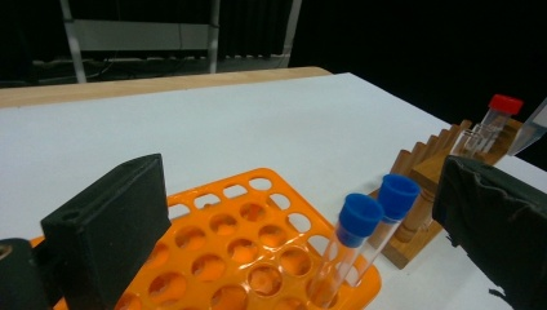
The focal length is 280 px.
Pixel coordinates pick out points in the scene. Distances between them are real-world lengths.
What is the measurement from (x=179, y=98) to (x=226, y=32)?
6.706 feet

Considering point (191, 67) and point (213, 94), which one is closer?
point (213, 94)

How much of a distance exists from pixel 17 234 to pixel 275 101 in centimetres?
35.2

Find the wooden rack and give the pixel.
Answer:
[425,186]

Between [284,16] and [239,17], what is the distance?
1.519 ft

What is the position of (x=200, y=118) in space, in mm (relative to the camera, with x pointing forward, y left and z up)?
(371, 95, 49)

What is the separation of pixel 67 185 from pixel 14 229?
4.9cm

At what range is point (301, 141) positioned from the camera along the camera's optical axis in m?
0.371

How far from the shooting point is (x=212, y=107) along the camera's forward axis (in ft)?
1.309

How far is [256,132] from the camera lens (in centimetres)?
36.9

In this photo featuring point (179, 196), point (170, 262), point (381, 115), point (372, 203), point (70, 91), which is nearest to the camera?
point (372, 203)

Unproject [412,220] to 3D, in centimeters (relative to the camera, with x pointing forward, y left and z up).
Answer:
(22.8, -11.4, -5.3)

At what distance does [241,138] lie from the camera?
1.147ft

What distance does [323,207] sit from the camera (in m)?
0.277

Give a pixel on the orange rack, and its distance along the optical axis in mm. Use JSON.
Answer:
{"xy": [258, 258], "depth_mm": 162}

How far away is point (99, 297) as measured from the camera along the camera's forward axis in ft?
0.192

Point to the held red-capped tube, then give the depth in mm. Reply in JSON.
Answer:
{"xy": [497, 116], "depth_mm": 237}

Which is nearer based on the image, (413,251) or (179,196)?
(179,196)

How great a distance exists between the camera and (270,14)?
2368mm

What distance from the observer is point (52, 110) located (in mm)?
322
